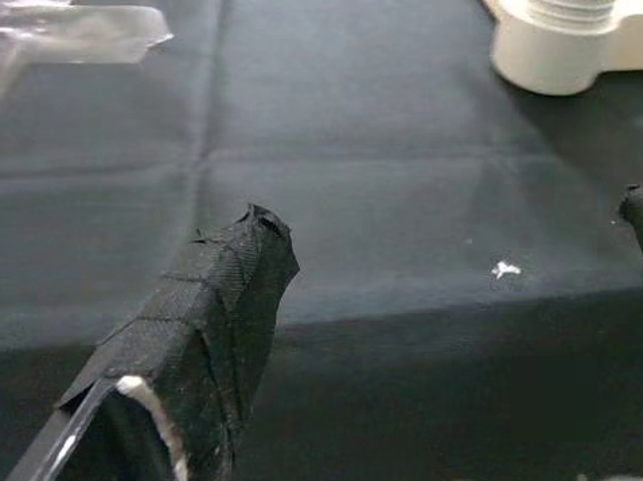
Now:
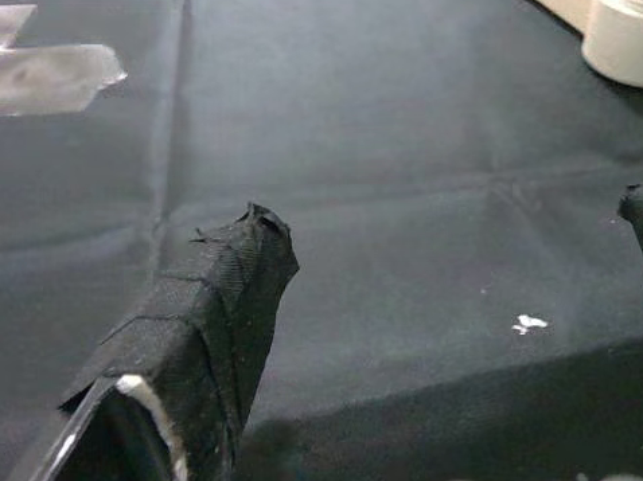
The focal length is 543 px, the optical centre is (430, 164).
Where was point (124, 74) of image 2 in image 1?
[171, 34]
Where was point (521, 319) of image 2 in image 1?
[499, 265]
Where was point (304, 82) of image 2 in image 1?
[330, 54]
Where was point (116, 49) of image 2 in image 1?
[165, 12]
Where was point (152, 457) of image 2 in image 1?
on the gripper
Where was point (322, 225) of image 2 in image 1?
[336, 175]
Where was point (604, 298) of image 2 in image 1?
[575, 257]
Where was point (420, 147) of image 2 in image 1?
[428, 118]
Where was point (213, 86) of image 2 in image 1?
[248, 51]
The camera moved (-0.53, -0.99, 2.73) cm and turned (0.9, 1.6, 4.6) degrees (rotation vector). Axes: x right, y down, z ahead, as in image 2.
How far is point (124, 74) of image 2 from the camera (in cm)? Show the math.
In image 1: (171, 34)
Lens distortion: small
With the camera's turn undone = (171, 34) rotated by (-0.9, -1.6, -4.6) degrees = (144, 63)
Disparity in x = 144 - 124 = 20 px
Pixels from centre = 144 - 430 = -286 px
Depth = (focal length * move right - pixels from centre * move ahead) / disparity = (543 * (-0.53) - (-286) * 2.73) / 20 = (-287.79 - (-780.78)) / 20 = 492.99 / 20 = 24.6 cm
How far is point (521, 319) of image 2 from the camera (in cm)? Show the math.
In image 1: (499, 265)
Lens distortion: small
With the camera's turn undone = (499, 265) rotated by (-0.9, -1.6, -4.6) degrees = (492, 268)
Disparity in y = 268 - 319 = -51 px
Pixels from centre = 268 - 164 = 104 px
Depth = (focal length * move down - pixels from centre * move ahead) / disparity = (543 * (-0.99) - 104 * 2.73) / (-51) = (-537.57 - 283.92) / (-51) = -821.49 / (-51) = 16.1 cm
